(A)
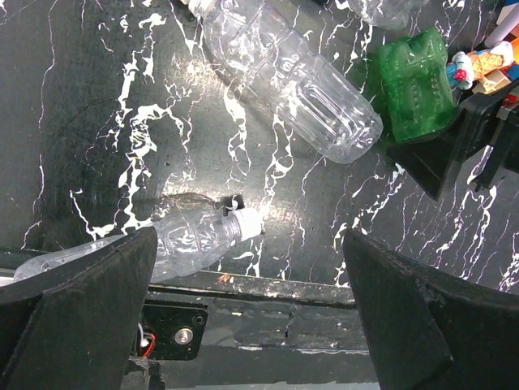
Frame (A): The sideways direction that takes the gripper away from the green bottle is left.
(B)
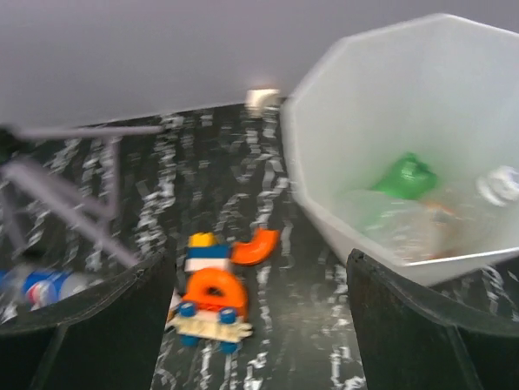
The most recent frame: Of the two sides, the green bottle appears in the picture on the right.
